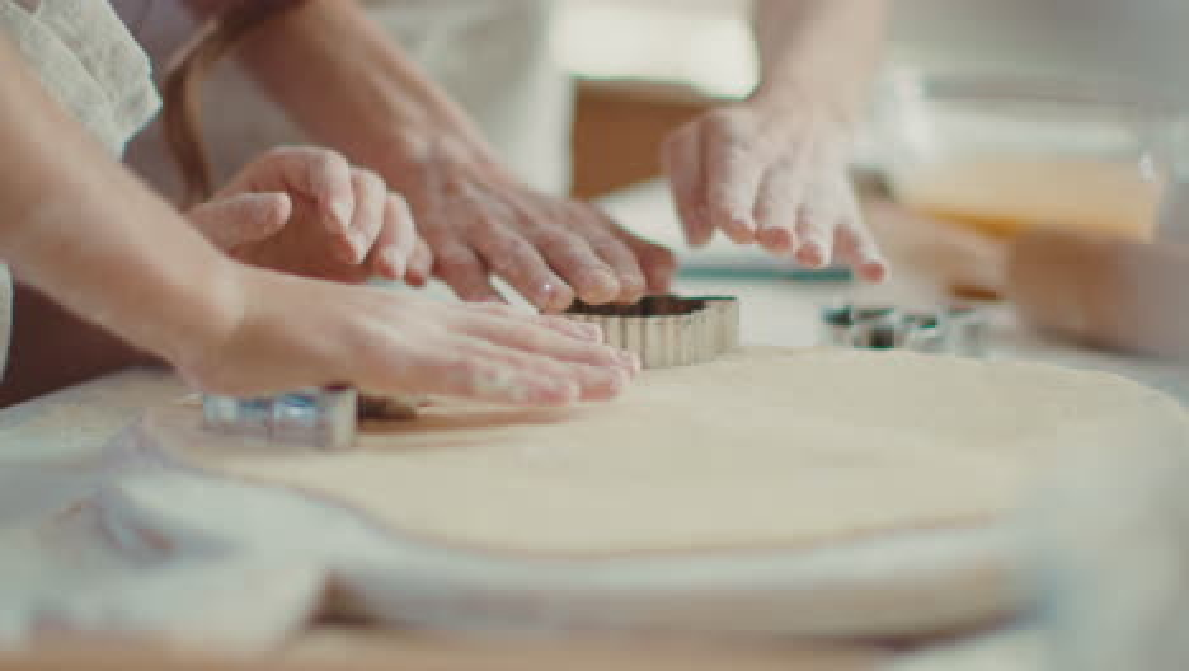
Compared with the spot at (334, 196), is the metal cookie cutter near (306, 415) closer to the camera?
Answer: Yes
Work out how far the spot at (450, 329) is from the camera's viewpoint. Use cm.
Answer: 72.1 cm
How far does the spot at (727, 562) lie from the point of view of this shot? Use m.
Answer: 0.573 m
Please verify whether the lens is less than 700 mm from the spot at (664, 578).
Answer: Yes
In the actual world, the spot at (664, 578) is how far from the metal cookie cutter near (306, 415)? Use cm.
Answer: 18.0 cm
